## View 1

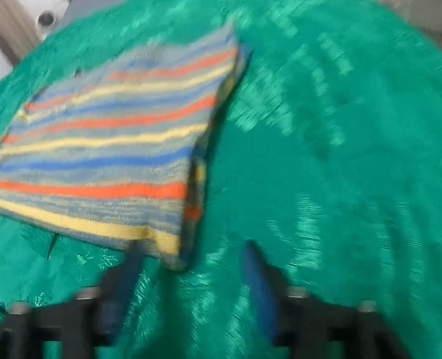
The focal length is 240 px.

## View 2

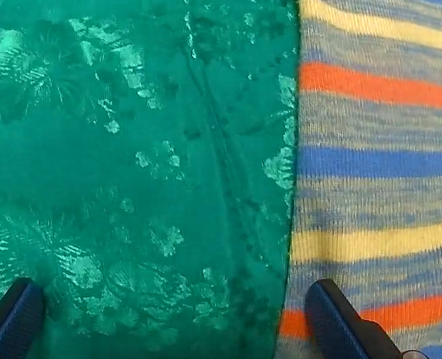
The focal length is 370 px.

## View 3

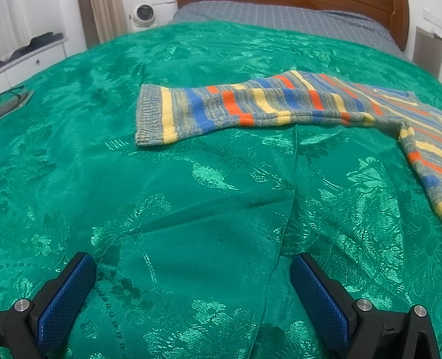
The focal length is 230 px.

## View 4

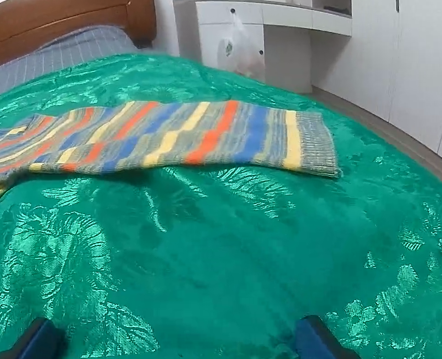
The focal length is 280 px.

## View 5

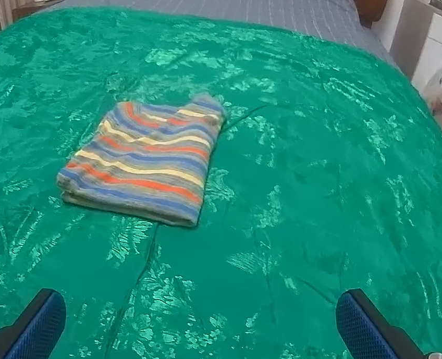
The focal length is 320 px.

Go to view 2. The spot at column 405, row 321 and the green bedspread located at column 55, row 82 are 0.139 m apart.
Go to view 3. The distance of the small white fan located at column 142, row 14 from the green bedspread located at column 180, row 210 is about 2.142 m.
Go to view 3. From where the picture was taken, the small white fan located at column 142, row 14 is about 1.558 m away.
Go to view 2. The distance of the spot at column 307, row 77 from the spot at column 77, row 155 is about 0.078 m.
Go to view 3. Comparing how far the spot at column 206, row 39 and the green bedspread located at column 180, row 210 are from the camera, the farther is the spot at column 206, row 39.
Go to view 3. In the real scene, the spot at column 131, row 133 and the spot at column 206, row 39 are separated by 0.450 m, point to point.
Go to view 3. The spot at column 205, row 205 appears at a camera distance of 0.113 m.
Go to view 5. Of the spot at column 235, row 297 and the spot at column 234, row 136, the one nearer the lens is the spot at column 235, row 297.
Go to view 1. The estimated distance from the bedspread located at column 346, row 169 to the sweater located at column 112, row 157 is 0.180 m.
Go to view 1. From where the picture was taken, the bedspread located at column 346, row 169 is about 0.147 m away.
